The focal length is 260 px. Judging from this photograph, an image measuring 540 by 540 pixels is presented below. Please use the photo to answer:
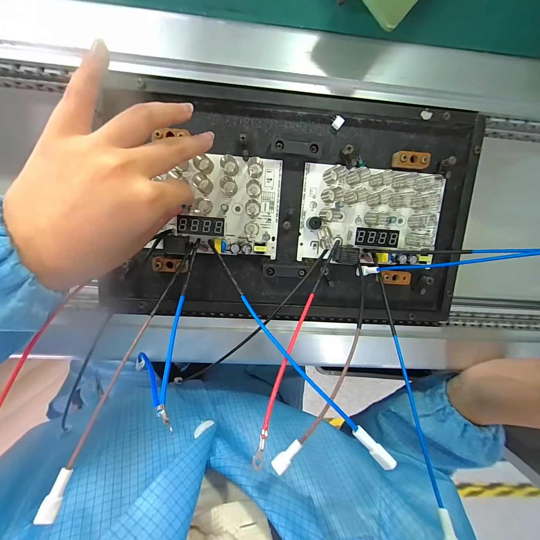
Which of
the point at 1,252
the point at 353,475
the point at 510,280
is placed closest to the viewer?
the point at 1,252

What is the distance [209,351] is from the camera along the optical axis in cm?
27.3

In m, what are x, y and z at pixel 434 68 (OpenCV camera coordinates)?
(0.146, -0.178, 0.233)

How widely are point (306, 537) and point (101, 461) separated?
6.26 inches

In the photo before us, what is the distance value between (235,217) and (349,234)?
110 millimetres

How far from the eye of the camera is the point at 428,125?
0.24 metres

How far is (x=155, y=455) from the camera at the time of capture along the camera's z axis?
21.5 centimetres

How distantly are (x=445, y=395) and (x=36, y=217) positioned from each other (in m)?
0.39

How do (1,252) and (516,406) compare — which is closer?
(1,252)

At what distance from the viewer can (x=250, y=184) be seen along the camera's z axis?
9.52 inches

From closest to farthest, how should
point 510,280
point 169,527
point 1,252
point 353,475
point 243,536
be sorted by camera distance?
point 1,252 → point 169,527 → point 243,536 → point 353,475 → point 510,280

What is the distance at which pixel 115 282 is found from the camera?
0.24 metres

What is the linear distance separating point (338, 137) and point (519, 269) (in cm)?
58.2

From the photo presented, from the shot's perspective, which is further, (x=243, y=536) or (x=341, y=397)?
(x=341, y=397)

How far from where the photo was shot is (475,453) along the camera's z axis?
269 millimetres

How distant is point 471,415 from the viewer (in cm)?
26.2

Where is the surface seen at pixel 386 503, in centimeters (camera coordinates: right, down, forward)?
(9.8, 19.6, 22.1)

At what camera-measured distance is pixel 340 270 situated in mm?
260

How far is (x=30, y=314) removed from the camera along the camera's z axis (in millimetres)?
146

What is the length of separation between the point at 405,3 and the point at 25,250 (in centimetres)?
28.3

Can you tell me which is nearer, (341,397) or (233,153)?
(233,153)

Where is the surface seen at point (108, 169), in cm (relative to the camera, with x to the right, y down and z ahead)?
(-8.9, -5.5, 14.5)

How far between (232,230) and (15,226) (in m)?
0.15
